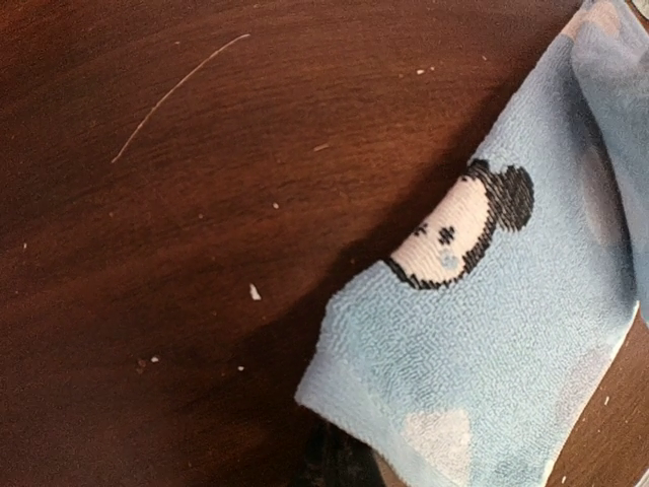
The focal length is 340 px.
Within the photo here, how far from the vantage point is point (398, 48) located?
100 millimetres

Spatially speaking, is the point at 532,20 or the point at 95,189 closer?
the point at 95,189

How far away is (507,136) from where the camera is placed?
99 millimetres

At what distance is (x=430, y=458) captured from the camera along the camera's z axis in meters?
0.094

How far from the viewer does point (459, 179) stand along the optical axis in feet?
0.308

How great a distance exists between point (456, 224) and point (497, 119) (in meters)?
0.047

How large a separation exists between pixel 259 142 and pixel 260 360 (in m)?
0.060

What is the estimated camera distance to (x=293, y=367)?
9.2 centimetres

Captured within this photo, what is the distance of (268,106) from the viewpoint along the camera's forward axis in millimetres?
90

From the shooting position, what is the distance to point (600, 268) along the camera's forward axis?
0.385ft

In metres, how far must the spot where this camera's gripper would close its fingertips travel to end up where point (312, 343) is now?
0.029

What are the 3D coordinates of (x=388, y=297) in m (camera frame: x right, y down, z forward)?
(0.014, 0.011, 0.086)

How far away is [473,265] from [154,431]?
0.105 meters

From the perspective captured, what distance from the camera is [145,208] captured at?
81 millimetres

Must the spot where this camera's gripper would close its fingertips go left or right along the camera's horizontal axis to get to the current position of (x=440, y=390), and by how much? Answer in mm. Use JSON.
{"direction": "right", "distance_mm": 31}

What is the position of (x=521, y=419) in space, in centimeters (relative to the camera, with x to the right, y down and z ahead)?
(7.1, 6.2, 10.5)

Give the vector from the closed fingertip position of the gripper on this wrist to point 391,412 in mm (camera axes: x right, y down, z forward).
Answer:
(16, -8, -5)

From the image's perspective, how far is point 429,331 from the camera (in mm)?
90

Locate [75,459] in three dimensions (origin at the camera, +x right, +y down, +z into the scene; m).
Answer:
(-0.081, 0.065, 0.073)

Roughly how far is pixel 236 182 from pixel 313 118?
29mm

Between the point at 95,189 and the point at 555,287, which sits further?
the point at 555,287

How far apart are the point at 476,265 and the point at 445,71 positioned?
69mm

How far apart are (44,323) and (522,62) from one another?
0.200m

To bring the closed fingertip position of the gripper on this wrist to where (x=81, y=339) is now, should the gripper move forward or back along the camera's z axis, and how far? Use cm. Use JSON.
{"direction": "back", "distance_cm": 1.7}
